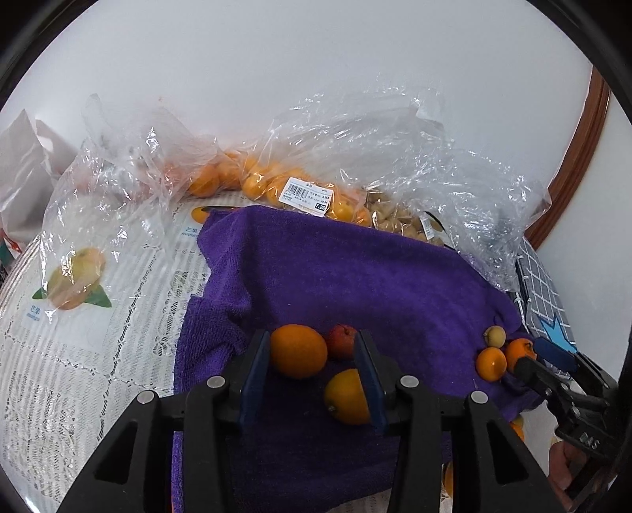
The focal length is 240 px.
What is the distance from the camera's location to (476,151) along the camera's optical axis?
34.1 centimetres

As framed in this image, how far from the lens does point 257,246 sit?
0.188 metres

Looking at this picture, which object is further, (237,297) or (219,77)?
(219,77)

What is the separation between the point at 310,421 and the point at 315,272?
125 mm

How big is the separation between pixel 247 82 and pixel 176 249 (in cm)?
24.6

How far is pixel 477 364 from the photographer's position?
17.8 centimetres

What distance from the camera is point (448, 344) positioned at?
0.193 m

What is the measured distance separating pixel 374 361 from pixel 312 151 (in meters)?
0.279

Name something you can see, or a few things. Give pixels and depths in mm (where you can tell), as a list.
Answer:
- small red fruit (343, 341): 147 mm
- purple towel (356, 276): 226 mm
- desk (79, 375)

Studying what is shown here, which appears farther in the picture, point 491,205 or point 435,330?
point 491,205

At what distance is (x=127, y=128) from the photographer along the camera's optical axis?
15.7 cm

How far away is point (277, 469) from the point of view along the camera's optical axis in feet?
0.300

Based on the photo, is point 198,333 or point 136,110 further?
point 136,110

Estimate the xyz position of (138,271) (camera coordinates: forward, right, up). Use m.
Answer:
(0.155, -0.136, 0.001)

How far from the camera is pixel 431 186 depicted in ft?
0.968

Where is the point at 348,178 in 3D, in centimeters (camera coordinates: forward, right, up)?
(30.3, 4.9, 12.6)

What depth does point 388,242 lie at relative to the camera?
24.3cm

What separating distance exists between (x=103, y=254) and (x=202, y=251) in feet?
0.306
